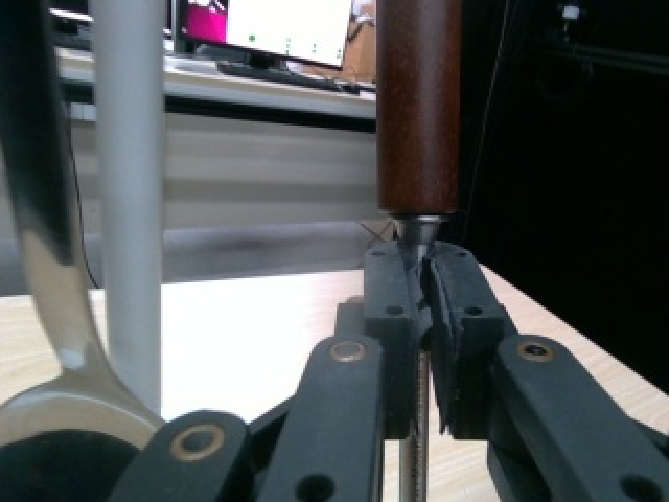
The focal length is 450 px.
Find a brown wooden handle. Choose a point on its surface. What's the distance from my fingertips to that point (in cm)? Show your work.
Where the fingertips would meet: at (414, 277), depth: about 11.2 cm
Brown wooden handle: at (419, 24), depth: about 9.4 cm
Ahead = object depth - fingertip depth = 9.4 - 11.2 = -1.8 cm
Right of the fingertips: about -0.1 cm
Down from the fingertips: about -5.4 cm
Straight-line distance = sqrt(ahead^2 + right^2 + down^2) = sqrt((-1.8)^2 + (-0.1)^2 + (-5.4)^2) = 5.7 cm
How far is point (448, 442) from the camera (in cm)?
36.0
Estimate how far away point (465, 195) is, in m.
1.494
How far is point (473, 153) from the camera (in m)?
1.435
